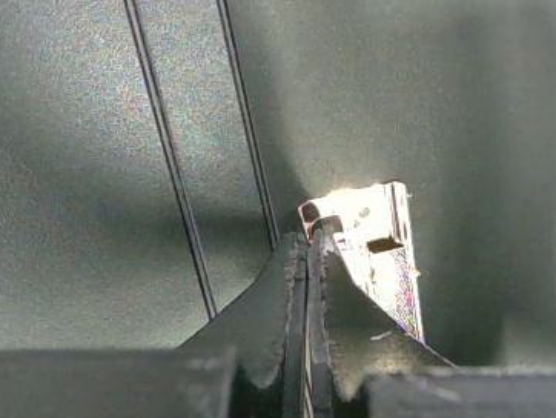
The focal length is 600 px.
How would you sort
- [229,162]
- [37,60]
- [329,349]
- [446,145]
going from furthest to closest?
[446,145] > [229,162] > [37,60] > [329,349]

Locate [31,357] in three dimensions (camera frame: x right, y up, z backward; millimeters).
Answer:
(-14, -8, -35)

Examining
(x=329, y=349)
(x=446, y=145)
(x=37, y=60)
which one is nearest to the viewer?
(x=329, y=349)

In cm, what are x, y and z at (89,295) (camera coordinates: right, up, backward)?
(-4.4, -2.0, -14.4)

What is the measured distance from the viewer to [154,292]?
0.489ft

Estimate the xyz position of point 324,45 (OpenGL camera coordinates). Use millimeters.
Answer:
(11, 40, -146)

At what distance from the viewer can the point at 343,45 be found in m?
0.148

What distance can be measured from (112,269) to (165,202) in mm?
20

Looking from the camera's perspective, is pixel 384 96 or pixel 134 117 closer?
pixel 134 117

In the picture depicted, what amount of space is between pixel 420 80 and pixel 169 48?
0.068 meters

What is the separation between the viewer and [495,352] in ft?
0.662

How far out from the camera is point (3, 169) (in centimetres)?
12.9

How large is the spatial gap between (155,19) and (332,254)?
0.064m

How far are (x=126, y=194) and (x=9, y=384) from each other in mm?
109

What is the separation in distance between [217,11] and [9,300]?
80mm

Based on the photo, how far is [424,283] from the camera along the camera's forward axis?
0.586 ft

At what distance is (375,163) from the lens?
6.33 inches

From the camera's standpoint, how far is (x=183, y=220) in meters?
0.147

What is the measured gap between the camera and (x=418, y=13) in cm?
15.2

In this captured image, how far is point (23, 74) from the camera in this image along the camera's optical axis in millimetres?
125

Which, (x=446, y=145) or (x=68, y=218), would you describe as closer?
(x=68, y=218)

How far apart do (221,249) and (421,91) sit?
0.224ft

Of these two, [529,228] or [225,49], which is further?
[529,228]
